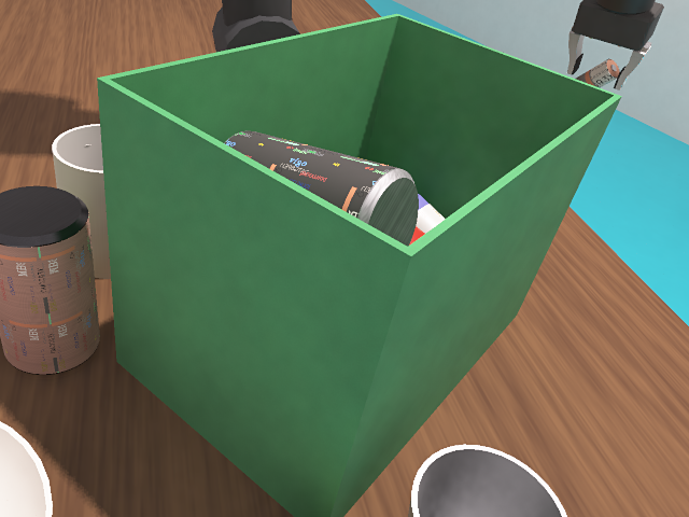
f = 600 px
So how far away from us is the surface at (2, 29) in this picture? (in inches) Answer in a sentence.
The z-distance from the camera to the surface at (2, 29) is 35.8 inches.
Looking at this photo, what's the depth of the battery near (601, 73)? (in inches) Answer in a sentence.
The z-distance from the camera to the battery near (601, 73) is 29.3 inches.
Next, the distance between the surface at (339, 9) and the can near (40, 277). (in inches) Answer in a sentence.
distance from the surface at (339, 9) to the can near (40, 277) is roughly 44.9 inches
